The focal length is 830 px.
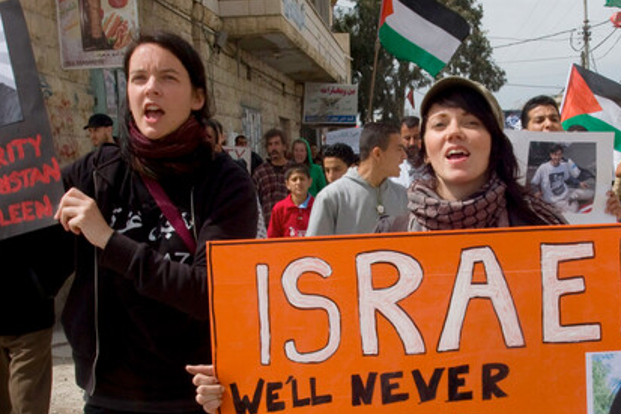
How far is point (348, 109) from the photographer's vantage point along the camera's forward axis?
24165 millimetres

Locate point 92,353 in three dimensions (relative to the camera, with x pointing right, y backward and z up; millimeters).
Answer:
(-574, -2279, -391)

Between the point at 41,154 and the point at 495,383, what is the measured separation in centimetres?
143

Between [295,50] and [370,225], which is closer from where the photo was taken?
[370,225]

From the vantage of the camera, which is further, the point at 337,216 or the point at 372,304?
the point at 337,216

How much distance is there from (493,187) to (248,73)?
15694 millimetres

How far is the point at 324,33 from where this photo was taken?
2022 centimetres

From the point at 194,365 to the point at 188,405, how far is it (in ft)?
0.36

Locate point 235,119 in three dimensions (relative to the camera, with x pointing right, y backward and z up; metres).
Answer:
(-1.40, -16.36, 1.65)

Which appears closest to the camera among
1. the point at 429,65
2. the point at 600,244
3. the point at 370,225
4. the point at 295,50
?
the point at 600,244

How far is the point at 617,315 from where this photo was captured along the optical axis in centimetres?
198

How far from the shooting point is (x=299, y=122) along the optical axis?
81.2ft

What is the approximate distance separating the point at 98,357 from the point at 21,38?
3.17 feet

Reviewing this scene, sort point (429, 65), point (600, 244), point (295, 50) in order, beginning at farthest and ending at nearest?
1. point (295, 50)
2. point (429, 65)
3. point (600, 244)

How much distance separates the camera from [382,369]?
2022 mm

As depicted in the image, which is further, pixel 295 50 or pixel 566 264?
pixel 295 50

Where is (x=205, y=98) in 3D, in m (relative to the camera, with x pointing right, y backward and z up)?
(-0.29, -2.44, 0.30)

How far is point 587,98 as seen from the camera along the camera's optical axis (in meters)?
8.40

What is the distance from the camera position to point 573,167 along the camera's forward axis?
530cm

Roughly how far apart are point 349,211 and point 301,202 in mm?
2340

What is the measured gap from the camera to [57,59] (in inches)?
372

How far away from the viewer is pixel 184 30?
44.0 feet

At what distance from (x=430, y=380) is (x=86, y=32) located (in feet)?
26.6
